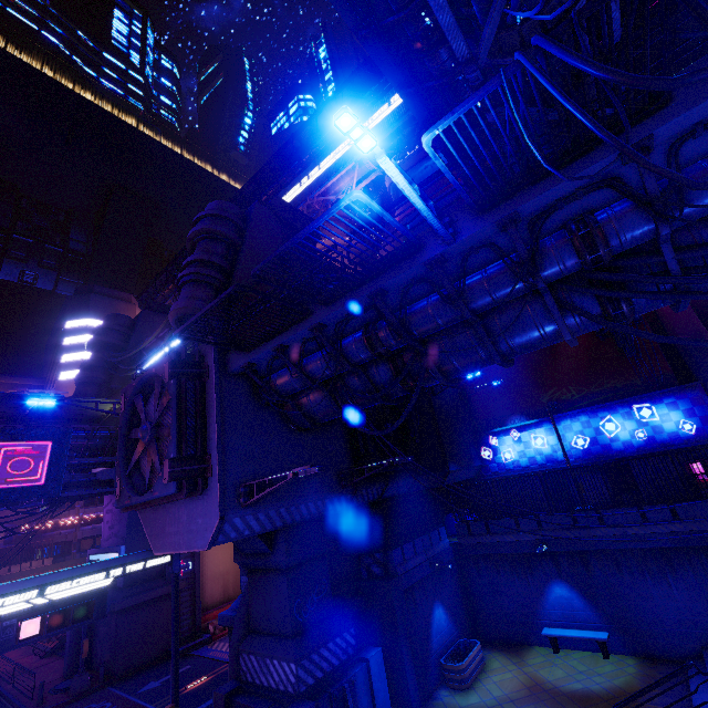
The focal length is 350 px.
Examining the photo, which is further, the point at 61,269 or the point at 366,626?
the point at 61,269

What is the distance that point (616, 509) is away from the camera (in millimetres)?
14867

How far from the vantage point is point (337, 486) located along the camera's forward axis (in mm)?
13273

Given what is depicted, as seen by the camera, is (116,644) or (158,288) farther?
(158,288)

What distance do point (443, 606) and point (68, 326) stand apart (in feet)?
188

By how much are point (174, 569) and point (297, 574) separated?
4855 mm

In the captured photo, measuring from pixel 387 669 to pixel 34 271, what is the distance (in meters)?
86.4

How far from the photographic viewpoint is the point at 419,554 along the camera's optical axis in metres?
16.2

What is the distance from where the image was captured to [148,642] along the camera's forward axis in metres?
22.9

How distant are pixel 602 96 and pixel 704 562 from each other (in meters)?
16.8

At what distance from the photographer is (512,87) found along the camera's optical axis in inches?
264

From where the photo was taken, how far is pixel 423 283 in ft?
27.2

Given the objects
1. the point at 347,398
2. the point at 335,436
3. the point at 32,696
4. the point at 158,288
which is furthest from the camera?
the point at 158,288

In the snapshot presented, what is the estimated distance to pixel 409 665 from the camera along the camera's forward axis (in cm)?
1318

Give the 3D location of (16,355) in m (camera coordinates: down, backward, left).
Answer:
(0.31, -65.56, 62.59)

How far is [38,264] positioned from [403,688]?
87117mm

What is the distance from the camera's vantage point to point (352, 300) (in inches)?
329

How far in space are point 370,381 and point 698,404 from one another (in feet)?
63.6

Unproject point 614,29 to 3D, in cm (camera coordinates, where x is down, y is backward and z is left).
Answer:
(-511, -557, -410)

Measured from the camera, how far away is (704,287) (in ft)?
21.5

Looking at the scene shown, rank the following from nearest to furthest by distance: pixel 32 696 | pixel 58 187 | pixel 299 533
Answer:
pixel 299 533
pixel 32 696
pixel 58 187

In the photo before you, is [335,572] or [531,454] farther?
[531,454]

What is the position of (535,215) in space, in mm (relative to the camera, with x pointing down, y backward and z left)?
(-2597, -6621, -3404)
